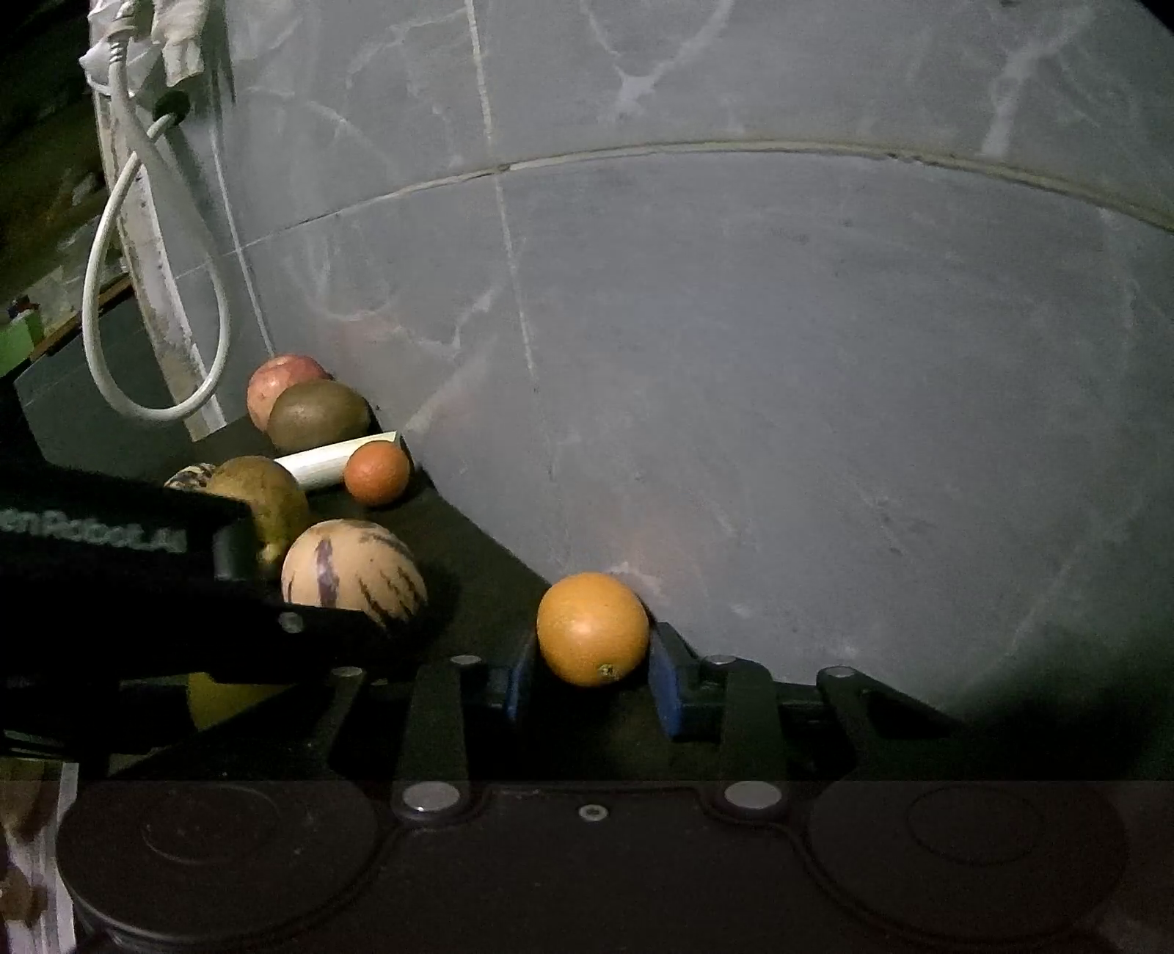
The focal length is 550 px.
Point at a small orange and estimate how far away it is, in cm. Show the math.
Pixel: (593, 624)
Opposite edges: (579, 574), (606, 683)
Size in the image = √((606 − 579)² + (683 − 574)²) = 112 px
Actual size ≈ 3.1 cm
Distance from the camera = focal length × actual size ÷ size in the image = 550 × 3.1 ÷ 112 = 15.2 cm
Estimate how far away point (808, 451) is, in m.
0.094
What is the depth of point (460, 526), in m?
0.235
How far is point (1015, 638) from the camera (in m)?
0.073
